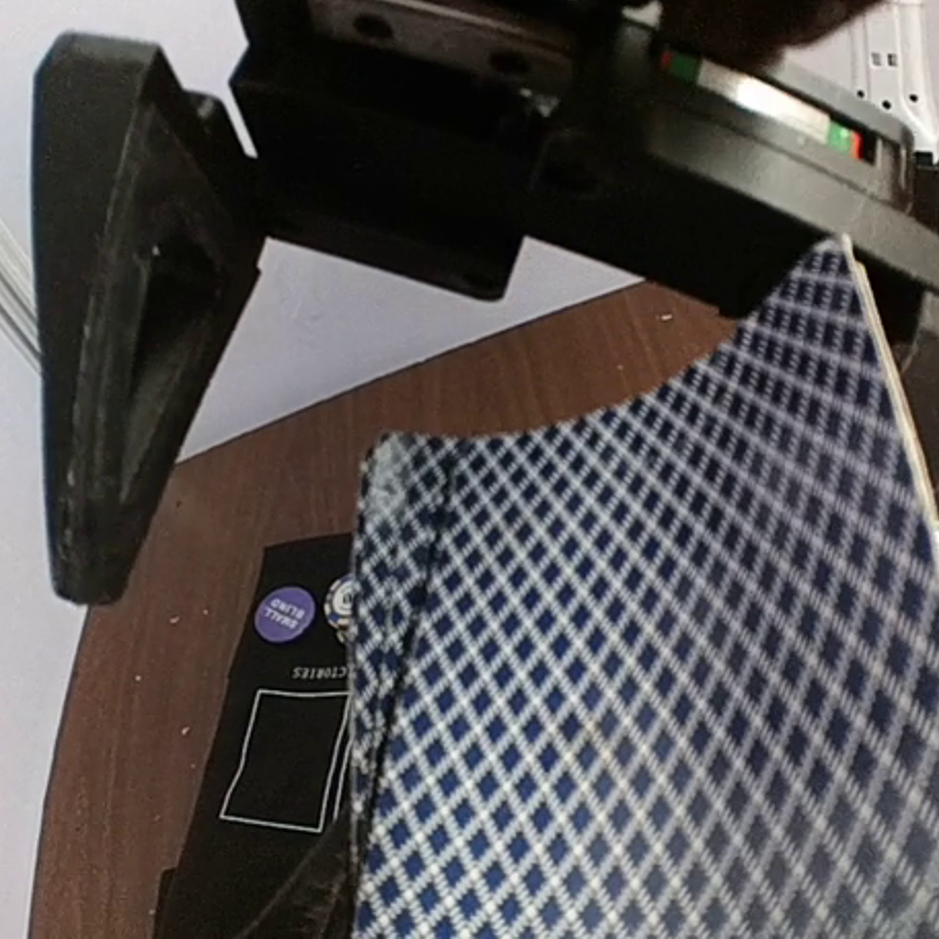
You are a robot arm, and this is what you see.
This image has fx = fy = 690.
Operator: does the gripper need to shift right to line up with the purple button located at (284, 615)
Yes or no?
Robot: no
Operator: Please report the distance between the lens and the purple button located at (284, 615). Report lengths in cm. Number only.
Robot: 46.8
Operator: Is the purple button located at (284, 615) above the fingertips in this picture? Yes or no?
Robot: yes
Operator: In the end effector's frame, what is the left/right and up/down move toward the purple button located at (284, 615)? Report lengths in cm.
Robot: left by 17.8; down by 20.7
